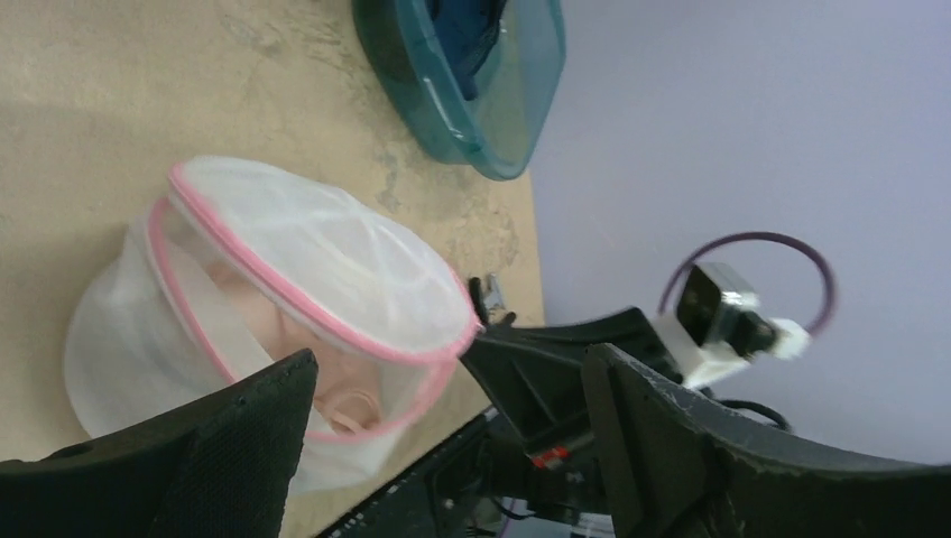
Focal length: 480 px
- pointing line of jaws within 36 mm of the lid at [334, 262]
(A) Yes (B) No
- B
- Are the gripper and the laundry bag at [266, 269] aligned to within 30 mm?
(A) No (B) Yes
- A
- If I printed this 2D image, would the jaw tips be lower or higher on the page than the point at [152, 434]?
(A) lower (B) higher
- B
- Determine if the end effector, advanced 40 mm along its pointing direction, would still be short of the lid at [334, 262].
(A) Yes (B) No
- A
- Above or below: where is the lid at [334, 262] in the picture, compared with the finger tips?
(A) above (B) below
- A
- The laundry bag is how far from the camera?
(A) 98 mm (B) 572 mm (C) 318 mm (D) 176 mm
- D
